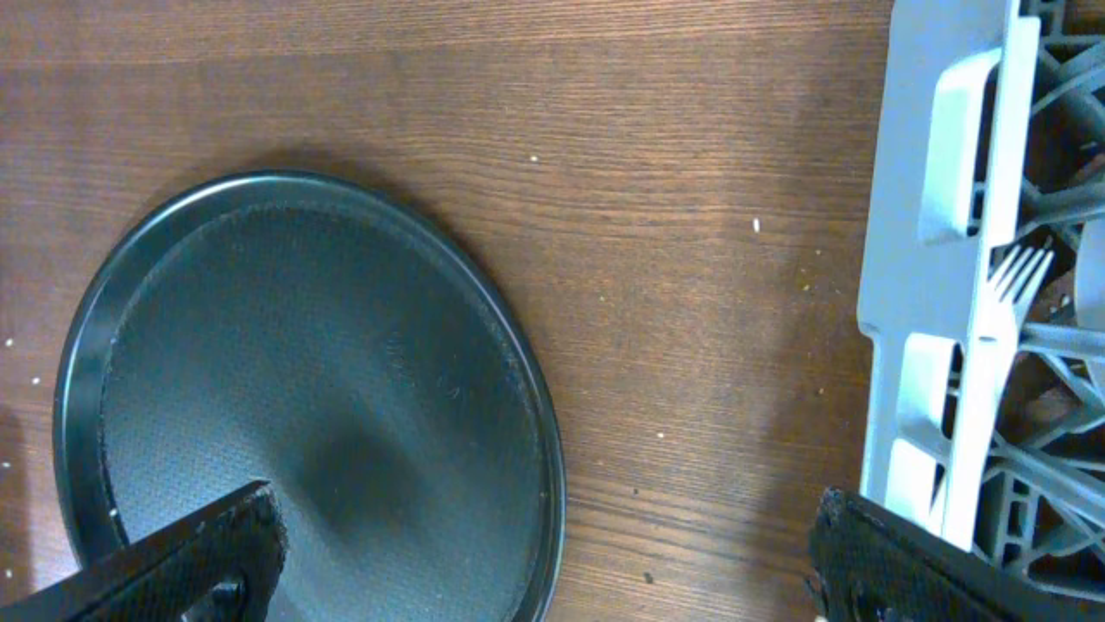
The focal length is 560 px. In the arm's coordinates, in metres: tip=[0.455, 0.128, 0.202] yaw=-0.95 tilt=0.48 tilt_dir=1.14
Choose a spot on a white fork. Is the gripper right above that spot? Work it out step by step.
White fork: pixel (969, 460)
Spot straight below the gripper: (649, 370)
Offset right in the image ≈ 0.105 m
Offset up in the image ≈ -0.011 m
Image right, in the arm's axes = (cos(yaw), sin(yaw)) = (cos(-0.95), sin(-0.95)) = (0.582, -0.813)
Image up, in the arm's axes = (-sin(yaw), cos(yaw)) = (0.813, 0.582)
Move = offset right × image right + offset up × image up = 0.105 × (0.582, -0.813) + (-0.011) × (0.813, 0.582) = (0.052, -0.092) m
Goal = tip + move = (0.455, 0.128) + (0.052, -0.092) = (0.507, 0.036) m
Length of the move = √(0.052² + (-0.092)²) = 0.106 m
Lined up (within 0.02 m)? 0.106 ≥ 0.02, so no
